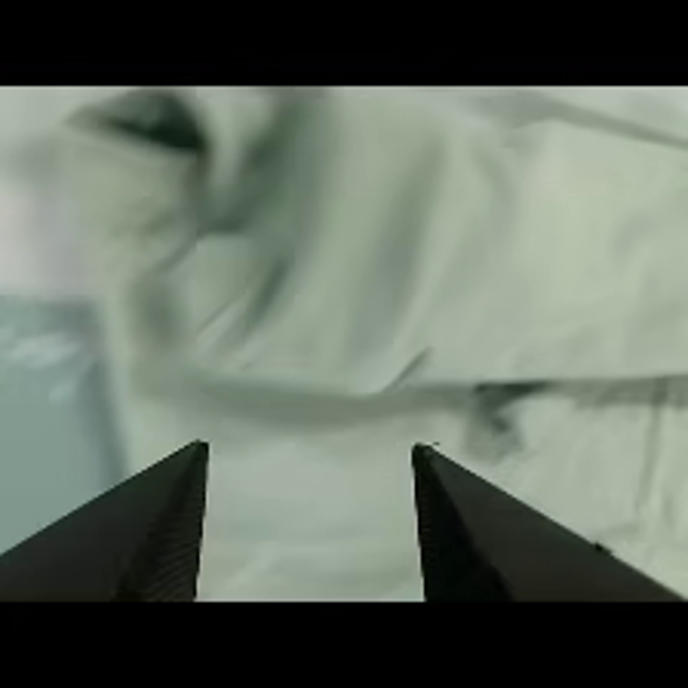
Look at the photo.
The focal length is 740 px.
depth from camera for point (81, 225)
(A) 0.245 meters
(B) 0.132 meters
(A) 0.245 meters
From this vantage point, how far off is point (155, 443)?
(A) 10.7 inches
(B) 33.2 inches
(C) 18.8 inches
(A) 10.7 inches
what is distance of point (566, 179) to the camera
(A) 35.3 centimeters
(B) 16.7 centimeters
(A) 35.3 centimeters
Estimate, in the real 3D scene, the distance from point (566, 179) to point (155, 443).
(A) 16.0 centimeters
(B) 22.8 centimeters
(B) 22.8 centimeters
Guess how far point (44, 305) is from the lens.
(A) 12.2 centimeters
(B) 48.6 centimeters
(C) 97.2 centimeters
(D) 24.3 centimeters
(D) 24.3 centimeters
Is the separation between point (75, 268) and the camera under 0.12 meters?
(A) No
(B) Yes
(A) No
